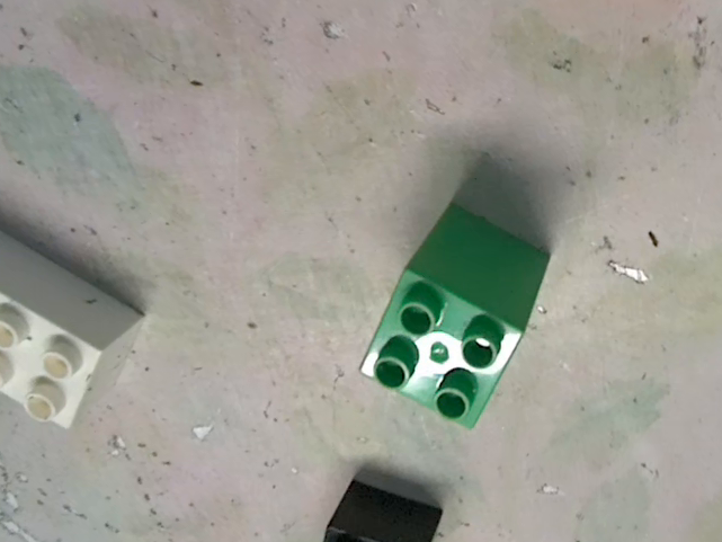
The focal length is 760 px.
(1) In this photo, does point <478, 492> lie less than 10 cm from the point the shot was taken from? Write 1 for yes and 0 for no.
Solution: 0
(2) dist point <682, 332> to point <165, 364>? Round it.
Solution: roughly 16 cm
(3) Who's farther from the camera here, point <682, 332> or point <166, 117>?
Solution: point <166, 117>
(4) When you look at this photo, can you tell me which of the two, point <12, 180> or point <623, 54>, is positioned farther away from the camera that took it?
Solution: point <12, 180>
(5) Which of point <228, 132> and point <165, 364> is at the front, depth-wise?
Solution: point <228, 132>
